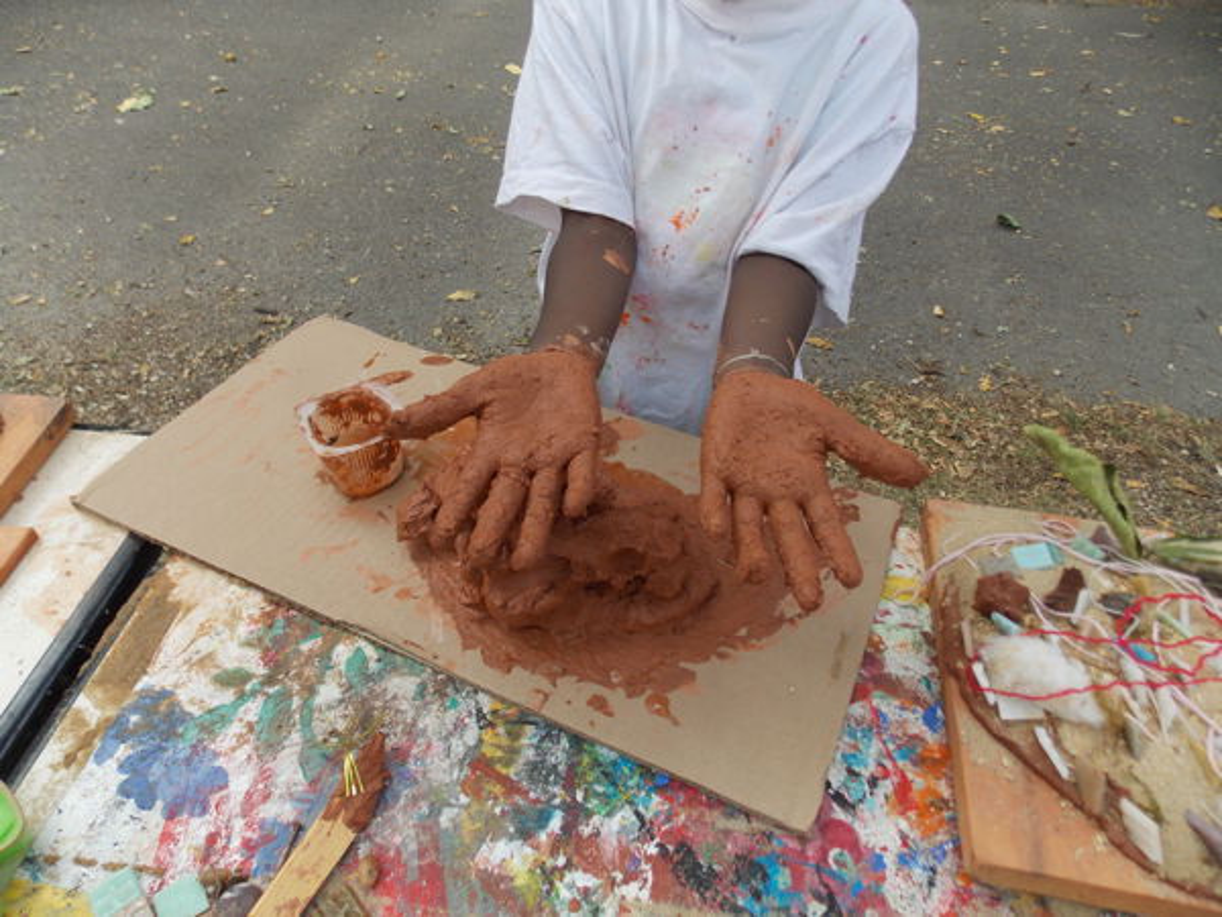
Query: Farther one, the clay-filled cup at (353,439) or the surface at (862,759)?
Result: the clay-filled cup at (353,439)
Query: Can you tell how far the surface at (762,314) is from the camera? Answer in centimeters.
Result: around 51.5 centimeters
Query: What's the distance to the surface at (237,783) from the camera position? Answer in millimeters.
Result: around 449 millimeters
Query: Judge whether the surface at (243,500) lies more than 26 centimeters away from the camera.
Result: yes
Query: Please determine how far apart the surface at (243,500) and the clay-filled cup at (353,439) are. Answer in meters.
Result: around 0.073 meters
